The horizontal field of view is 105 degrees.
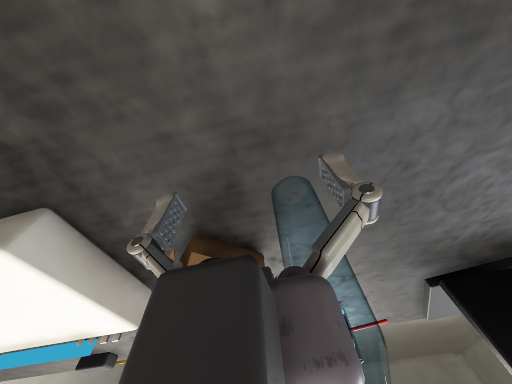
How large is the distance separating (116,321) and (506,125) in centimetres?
73.4

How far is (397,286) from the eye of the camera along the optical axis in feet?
1.83

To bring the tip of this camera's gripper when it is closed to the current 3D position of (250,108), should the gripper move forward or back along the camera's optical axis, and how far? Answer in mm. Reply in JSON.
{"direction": "forward", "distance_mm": 117}

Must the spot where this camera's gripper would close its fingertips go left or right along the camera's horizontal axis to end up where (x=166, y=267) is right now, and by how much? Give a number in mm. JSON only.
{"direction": "left", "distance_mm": 32}

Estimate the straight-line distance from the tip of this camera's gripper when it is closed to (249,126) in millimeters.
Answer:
153

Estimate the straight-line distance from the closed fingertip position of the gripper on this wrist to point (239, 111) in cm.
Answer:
15.2

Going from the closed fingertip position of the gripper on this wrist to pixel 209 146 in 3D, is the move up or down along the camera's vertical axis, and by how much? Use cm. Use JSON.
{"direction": "up", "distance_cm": 5.7}

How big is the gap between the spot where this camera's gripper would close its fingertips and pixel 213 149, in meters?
0.17

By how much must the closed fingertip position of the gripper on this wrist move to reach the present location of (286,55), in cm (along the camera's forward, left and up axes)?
(8.5, -3.9, 14.3)

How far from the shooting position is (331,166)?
10.6 cm

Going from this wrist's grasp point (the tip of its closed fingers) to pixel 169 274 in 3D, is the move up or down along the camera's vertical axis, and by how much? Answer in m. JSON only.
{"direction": "down", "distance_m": 0.023}

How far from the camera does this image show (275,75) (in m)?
0.23

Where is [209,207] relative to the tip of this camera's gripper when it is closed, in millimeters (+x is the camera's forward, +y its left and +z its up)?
(212, 75, -33)

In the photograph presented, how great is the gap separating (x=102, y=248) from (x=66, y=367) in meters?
0.96

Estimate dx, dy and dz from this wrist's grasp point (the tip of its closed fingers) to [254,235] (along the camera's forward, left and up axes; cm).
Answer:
(26.3, -0.3, -9.3)

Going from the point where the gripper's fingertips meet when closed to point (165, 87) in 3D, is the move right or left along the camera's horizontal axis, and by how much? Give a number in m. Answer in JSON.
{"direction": "left", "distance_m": 0.099}

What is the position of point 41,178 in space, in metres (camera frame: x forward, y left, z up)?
(0.291, 0.318, 0.020)

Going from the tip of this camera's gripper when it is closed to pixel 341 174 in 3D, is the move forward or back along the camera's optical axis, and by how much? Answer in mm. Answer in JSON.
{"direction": "back", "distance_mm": 32}

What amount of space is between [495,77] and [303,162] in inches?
9.67

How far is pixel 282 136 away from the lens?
0.27 metres
